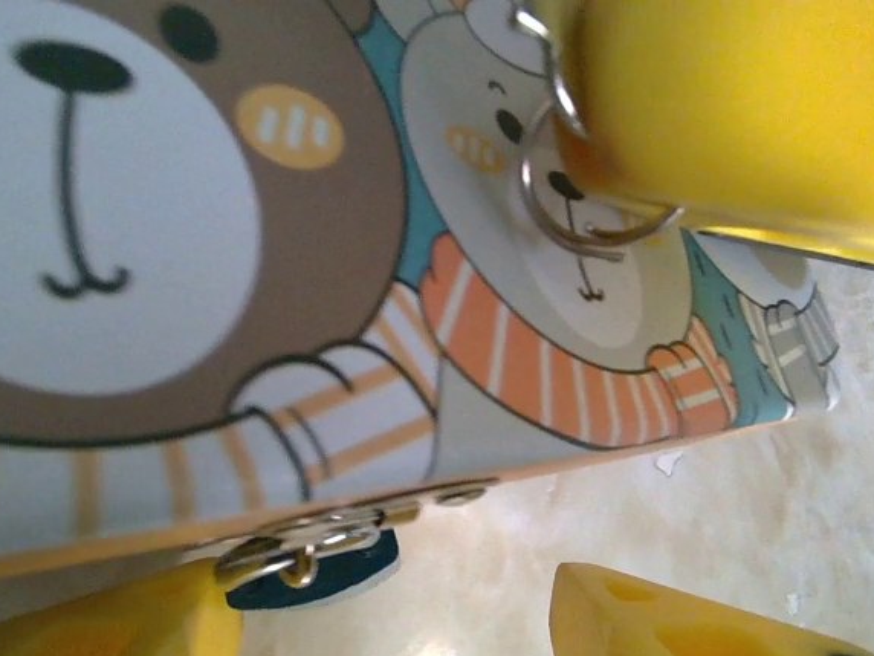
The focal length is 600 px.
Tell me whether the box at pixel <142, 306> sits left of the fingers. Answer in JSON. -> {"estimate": true}
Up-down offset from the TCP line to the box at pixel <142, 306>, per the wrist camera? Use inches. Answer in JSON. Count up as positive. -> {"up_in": 2.4}
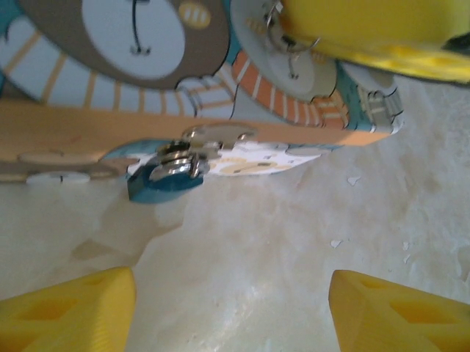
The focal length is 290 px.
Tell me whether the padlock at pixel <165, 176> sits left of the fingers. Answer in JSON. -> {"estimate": true}
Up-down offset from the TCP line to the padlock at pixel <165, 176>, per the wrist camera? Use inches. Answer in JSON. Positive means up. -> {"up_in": 1.1}
